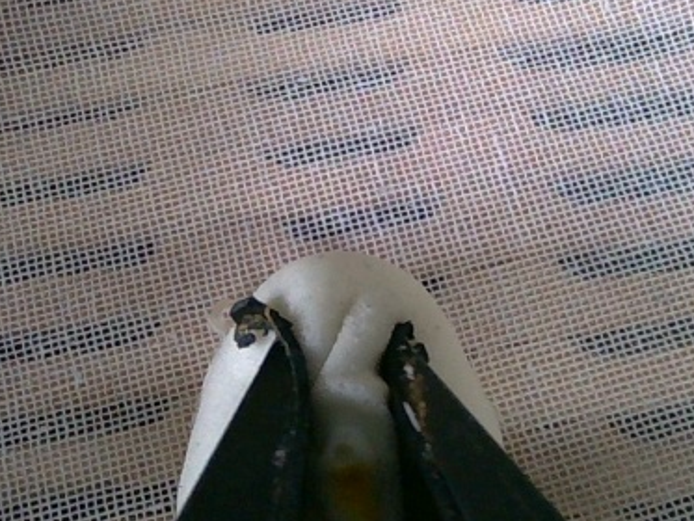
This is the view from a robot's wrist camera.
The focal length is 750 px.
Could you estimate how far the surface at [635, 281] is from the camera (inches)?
5.2 in from the camera.

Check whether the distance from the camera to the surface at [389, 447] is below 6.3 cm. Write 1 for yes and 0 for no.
0

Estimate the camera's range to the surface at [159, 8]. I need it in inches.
It's about 5.2 in away.

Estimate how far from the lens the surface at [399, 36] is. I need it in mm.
The camera is 139 mm from the surface at [399, 36].

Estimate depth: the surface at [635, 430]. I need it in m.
I'd estimate 0.126 m.

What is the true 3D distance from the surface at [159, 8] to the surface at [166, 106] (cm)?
~1.9 cm

